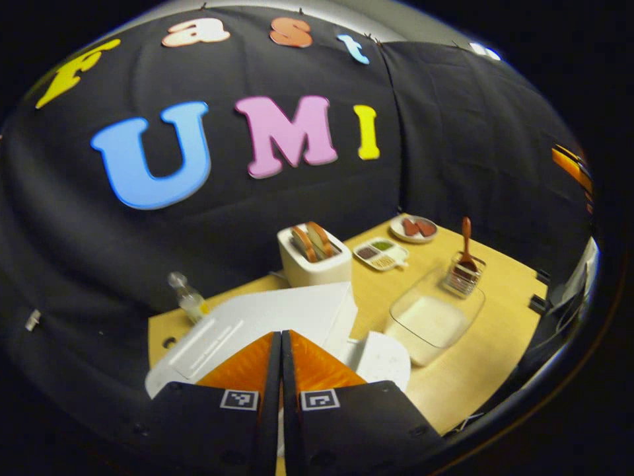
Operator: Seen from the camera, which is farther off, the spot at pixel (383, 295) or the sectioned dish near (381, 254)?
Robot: the sectioned dish near (381, 254)
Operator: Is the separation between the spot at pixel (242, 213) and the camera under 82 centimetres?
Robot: yes
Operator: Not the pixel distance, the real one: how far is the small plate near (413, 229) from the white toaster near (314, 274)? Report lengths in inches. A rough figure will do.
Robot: roughly 23 inches
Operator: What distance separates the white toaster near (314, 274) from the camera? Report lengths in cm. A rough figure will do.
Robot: roughly 42 centimetres
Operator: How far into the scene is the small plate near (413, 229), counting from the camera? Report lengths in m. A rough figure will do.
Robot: roughly 0.82 metres
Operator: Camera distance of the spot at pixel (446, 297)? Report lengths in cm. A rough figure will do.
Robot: roughly 48 centimetres
